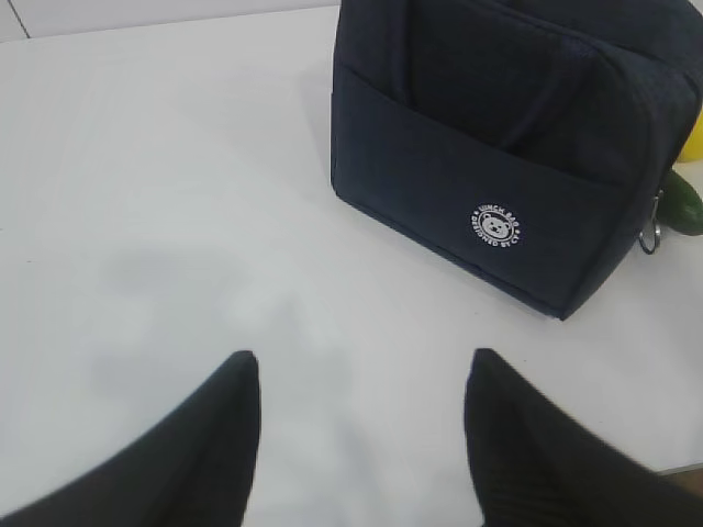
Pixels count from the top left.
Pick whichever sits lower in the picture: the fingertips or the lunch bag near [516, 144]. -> The fingertips.
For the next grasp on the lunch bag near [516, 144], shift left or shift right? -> Right.
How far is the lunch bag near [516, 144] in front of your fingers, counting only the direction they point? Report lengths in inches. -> 8.0 in.
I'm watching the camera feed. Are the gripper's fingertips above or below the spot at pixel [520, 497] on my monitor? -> Above.
